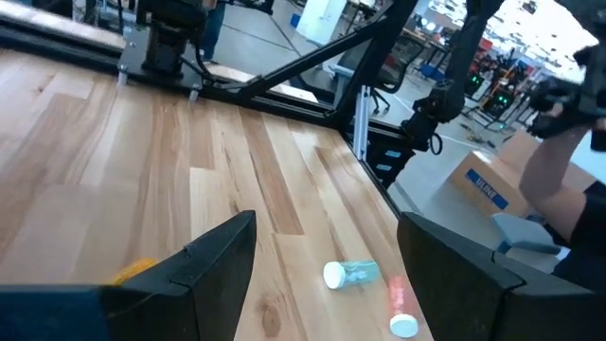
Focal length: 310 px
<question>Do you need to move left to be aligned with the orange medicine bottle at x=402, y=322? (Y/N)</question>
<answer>N.</answer>
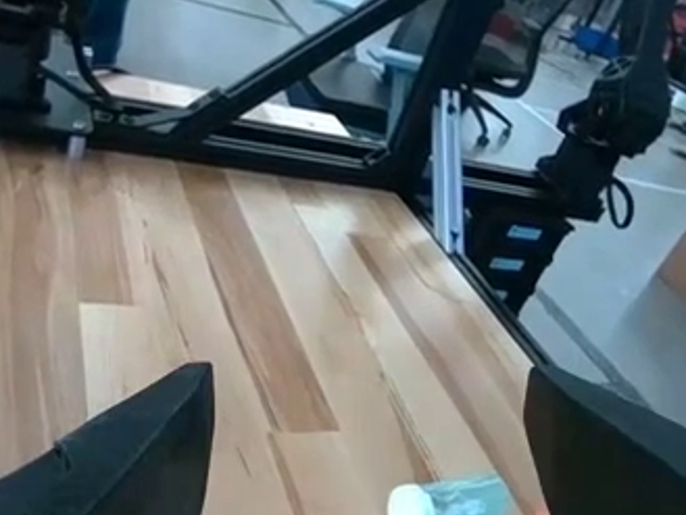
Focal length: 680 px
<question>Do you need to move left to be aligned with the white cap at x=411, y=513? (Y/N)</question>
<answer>N.</answer>
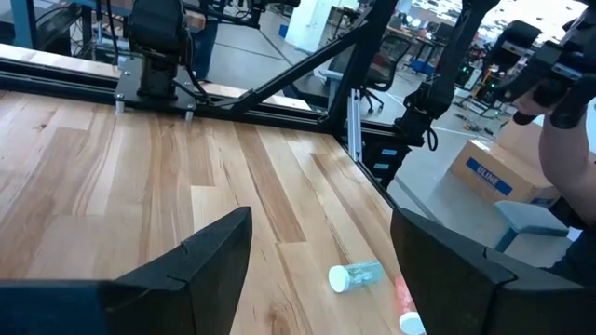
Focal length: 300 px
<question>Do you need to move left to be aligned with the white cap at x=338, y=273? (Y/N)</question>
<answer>N.</answer>
